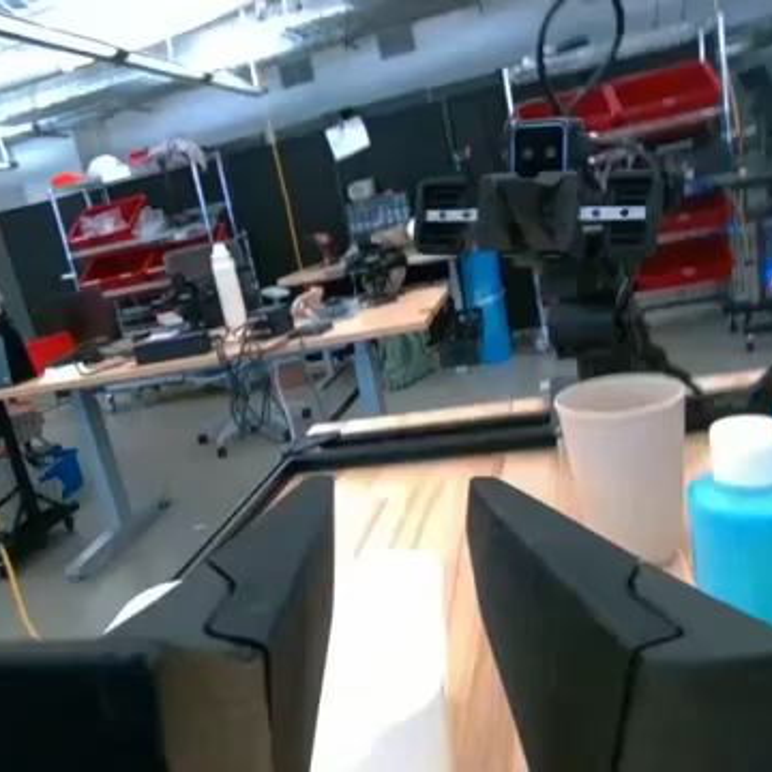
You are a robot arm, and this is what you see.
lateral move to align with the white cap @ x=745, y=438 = 5.9 inches right
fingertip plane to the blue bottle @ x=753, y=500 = 5.8 inches
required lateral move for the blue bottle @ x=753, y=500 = Right
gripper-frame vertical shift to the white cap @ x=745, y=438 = 2.2 inches down
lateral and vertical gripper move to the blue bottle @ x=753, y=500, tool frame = 6.0 inches right, 3.1 inches down
